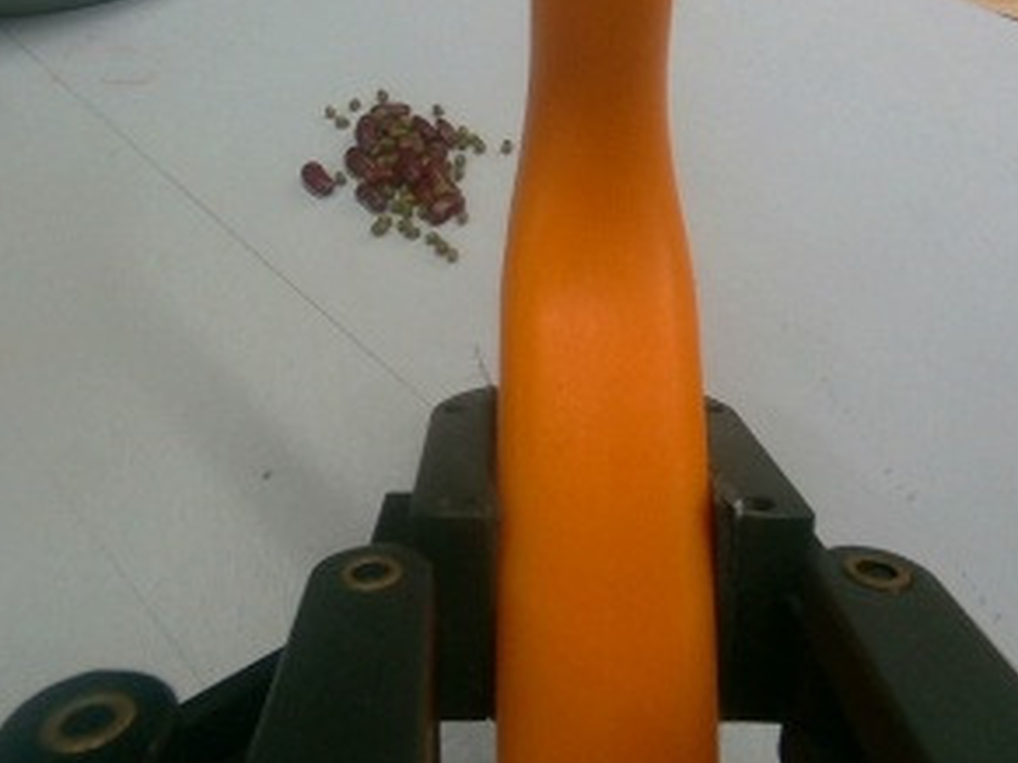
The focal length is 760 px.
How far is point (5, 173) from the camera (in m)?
0.286
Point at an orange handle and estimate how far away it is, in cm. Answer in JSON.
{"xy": [606, 684], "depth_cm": 7.4}
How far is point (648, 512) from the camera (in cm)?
8.0
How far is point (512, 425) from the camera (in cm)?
8.6
